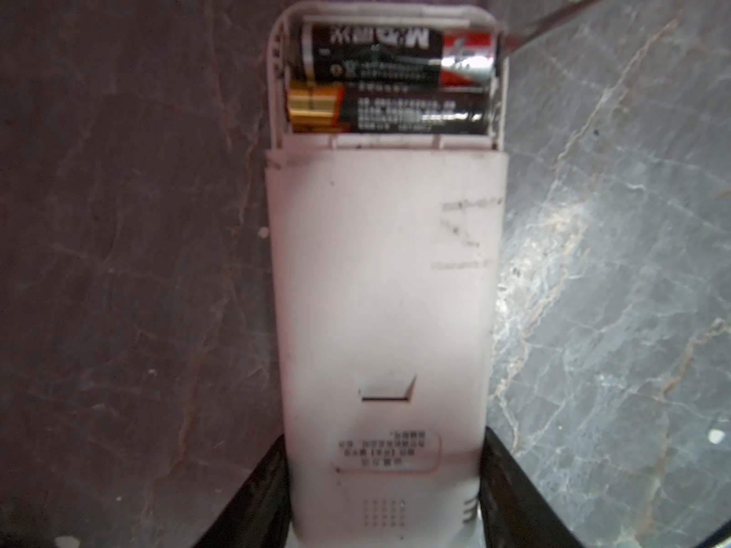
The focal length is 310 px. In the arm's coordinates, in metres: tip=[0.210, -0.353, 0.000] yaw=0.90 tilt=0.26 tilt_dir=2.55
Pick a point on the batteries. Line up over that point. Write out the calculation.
Batteries: pixel (376, 51)
Spot straight below the gripper: (380, 450)
Gap right in the picture ~ -0.001 m
Gap up in the picture ~ 0.099 m
Picture right, in the arm's axes = (cos(yaw), sin(yaw)) = (cos(0.90), sin(0.90)) = (0.622, 0.783)
Picture up, in the arm's axes = (-sin(yaw), cos(yaw)) = (-0.783, 0.622)
Move = gap right * picture right + gap up * picture up = -0.001 * (0.622, 0.783) + 0.099 * (-0.783, 0.622) = (-0.078, 0.061) m
New position = tip + move = (0.210, -0.353) + (-0.078, 0.061) = (0.132, -0.292) m
Length of the move = sqrt((-0.078)**2 + 0.061**2) = 0.099 m
Lined up to begin with (within 0.02 m)? 0.099 >= 0.02, so no
